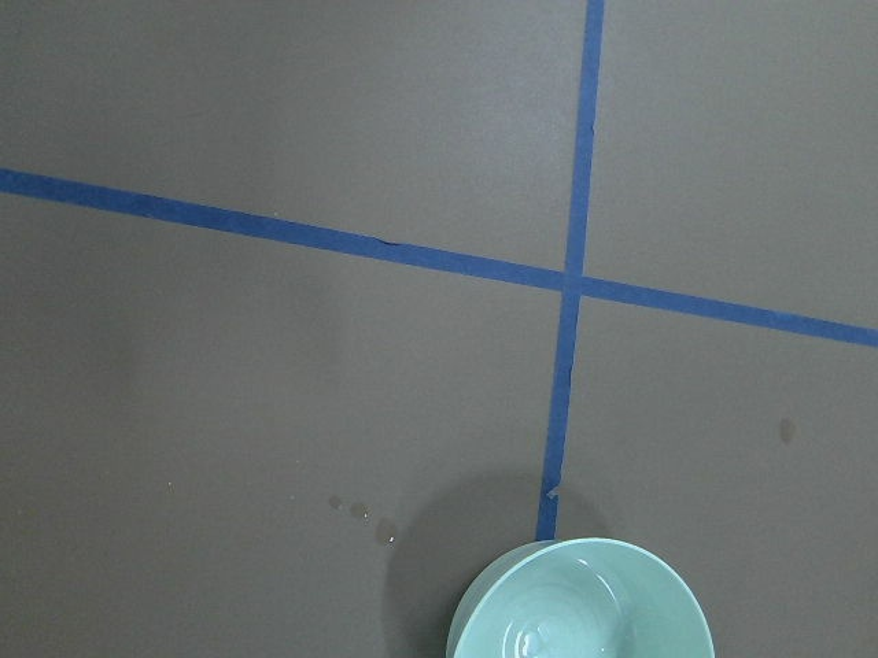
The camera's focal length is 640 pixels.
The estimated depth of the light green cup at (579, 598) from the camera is 31 cm.
